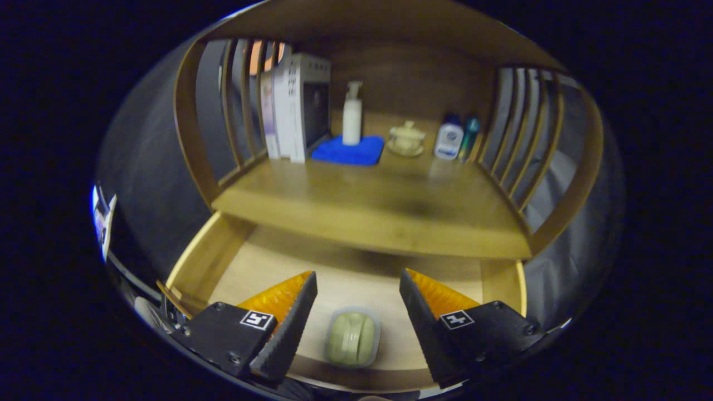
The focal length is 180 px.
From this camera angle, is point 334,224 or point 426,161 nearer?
point 334,224

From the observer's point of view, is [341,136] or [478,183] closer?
[478,183]

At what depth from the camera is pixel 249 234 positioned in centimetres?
31.8

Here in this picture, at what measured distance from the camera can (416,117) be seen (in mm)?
393

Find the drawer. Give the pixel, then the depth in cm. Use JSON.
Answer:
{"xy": [223, 262], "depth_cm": 24.2}

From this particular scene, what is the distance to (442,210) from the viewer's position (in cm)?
25.4

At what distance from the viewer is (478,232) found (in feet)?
0.71

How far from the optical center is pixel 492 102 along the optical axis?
285mm

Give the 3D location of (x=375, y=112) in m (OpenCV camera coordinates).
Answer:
(0.035, -0.270, 0.406)

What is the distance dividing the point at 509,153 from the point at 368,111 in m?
0.36

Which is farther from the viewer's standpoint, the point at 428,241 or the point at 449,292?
the point at 428,241

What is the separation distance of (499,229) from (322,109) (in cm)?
46.4

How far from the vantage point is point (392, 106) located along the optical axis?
384 mm

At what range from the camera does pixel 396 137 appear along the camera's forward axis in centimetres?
37.7

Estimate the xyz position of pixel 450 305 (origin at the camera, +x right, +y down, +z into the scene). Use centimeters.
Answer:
(5.3, 7.0, 8.0)

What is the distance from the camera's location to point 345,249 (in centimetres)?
30.8

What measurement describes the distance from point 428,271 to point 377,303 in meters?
0.11

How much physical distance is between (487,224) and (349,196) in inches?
8.89
